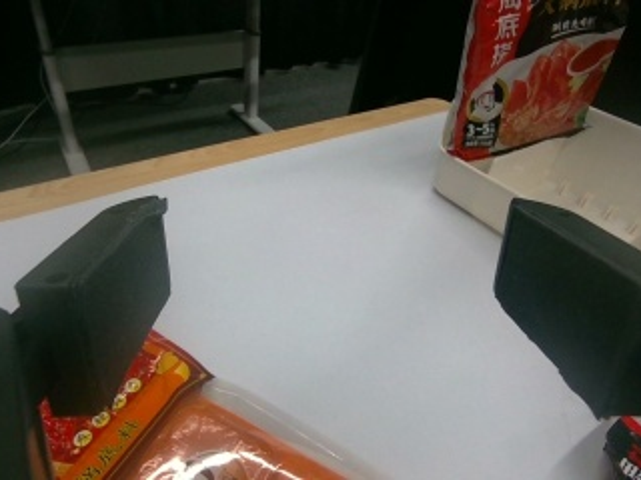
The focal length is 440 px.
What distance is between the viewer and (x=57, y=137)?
1691mm

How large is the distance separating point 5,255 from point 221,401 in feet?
0.676

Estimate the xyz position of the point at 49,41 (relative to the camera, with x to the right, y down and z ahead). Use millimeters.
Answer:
(-846, -621, 1319)

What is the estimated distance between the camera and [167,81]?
6.755ft

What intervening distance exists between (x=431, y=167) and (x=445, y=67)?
1.045 metres

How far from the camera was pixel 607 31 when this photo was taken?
0.386m

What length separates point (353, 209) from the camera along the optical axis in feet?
1.353

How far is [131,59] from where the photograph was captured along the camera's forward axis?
1.562 metres

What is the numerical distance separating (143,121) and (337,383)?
1.896m

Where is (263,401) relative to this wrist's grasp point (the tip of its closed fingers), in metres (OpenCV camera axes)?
(-0.034, 0.098, 0.143)

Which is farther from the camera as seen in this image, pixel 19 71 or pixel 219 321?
pixel 19 71

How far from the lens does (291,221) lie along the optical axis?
0.387 m

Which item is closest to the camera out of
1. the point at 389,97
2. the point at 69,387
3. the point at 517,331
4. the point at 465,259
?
the point at 69,387

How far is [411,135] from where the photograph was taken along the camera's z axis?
1.823 feet

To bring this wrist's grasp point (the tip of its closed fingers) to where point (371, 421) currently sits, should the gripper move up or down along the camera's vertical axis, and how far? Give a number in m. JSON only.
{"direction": "down", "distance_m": 0.109}

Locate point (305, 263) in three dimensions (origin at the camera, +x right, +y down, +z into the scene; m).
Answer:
(-0.012, 0.018, 0.348)

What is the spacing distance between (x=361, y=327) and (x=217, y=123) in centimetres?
182.1

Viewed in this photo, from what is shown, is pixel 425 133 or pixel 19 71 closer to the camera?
pixel 425 133

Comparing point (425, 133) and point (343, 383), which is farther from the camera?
point (425, 133)

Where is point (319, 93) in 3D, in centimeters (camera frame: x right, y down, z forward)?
(-0.6, -79.0, 233.7)

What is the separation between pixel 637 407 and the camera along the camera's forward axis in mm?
76

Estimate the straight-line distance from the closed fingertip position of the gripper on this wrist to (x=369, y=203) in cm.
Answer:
32.1

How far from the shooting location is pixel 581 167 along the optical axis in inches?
17.51

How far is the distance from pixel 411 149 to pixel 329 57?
2269 mm

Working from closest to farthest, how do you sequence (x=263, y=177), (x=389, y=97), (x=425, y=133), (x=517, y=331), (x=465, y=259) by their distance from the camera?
(x=517, y=331)
(x=465, y=259)
(x=263, y=177)
(x=425, y=133)
(x=389, y=97)

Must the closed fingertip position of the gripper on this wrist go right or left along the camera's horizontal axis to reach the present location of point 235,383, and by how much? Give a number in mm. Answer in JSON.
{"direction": "left", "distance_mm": 52}
